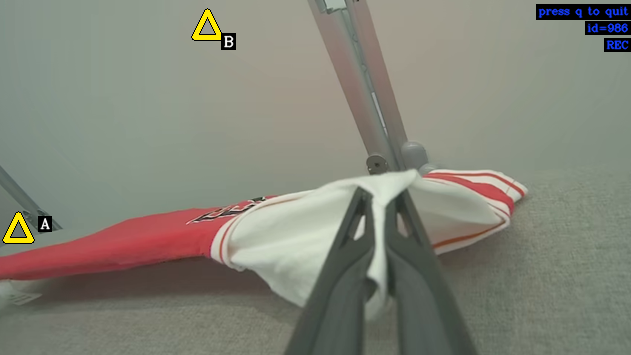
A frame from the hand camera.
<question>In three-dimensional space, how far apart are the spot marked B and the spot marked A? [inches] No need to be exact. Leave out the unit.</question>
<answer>34</answer>
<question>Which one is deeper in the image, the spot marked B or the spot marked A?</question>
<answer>spot marked A</answer>
